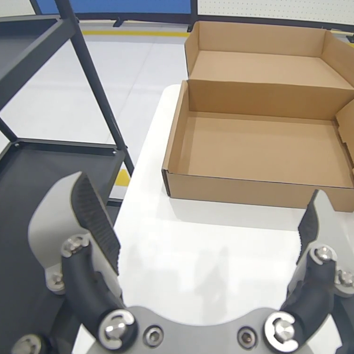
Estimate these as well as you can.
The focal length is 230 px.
Looking through the camera, the point at (x=344, y=177) is about 35 centimeters away.
Along the optical axis, the point at (x=114, y=175) is offset behind the point at (x=139, y=284) by 36 centimeters.
Measured point to point, the point at (x=114, y=175) and the point at (x=108, y=41) are 169 centimeters apart.
The distance from the camera to the point at (x=108, y=41) is 185 centimeters.
Out of the point at (x=94, y=160) and the point at (x=248, y=161), closest to the camera is the point at (x=248, y=161).
Seen from the camera, the point at (x=250, y=324) lies at a depth of 6 centimeters.
